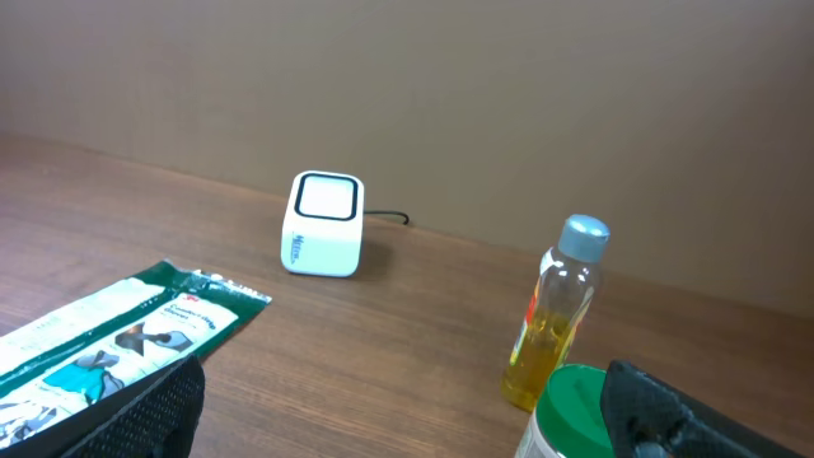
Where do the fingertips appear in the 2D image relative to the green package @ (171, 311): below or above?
The fingertips appear below the green package @ (171, 311) in the 2D image.
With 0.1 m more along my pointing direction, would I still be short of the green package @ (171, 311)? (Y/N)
Y.
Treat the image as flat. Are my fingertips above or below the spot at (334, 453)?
In the image, the fingertips are above the spot at (334, 453).
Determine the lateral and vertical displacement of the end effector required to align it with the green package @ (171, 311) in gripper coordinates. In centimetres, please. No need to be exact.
Shift 21 cm to the left and 15 cm down.
